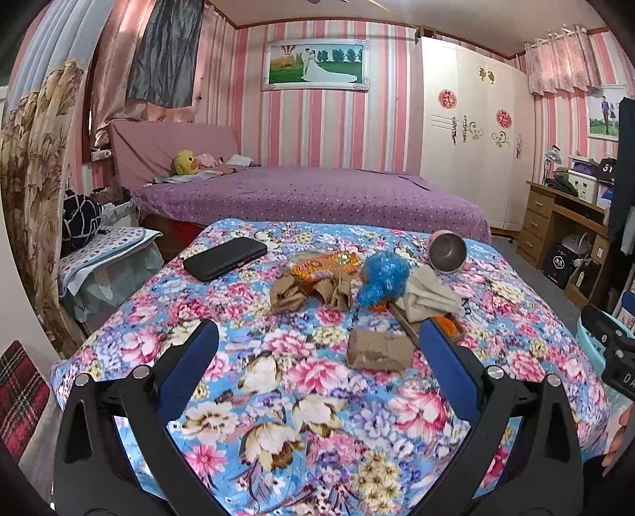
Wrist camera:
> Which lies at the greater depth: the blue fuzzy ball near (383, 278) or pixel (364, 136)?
pixel (364, 136)
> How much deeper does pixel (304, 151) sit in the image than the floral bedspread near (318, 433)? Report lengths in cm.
273.8
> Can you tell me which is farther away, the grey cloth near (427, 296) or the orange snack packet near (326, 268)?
orange snack packet
